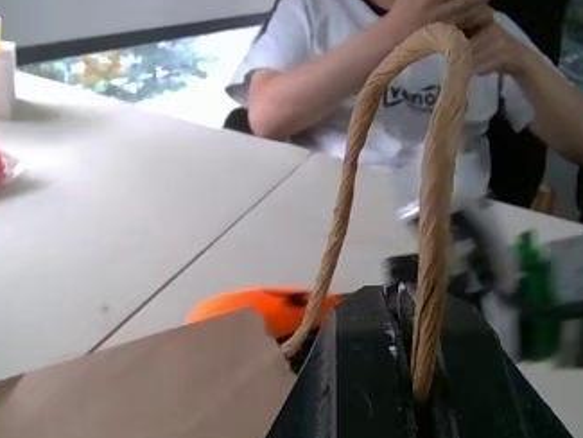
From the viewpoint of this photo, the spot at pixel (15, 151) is 66.1 centimeters away.
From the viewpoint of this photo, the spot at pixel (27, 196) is 57.8 centimeters away.
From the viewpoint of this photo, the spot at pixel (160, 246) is 53.4 centimeters away.
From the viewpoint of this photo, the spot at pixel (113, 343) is 41.6 centimeters away.
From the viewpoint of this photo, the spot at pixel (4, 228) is 52.2 centimeters away.
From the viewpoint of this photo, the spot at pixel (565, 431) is 6.5 centimeters away.
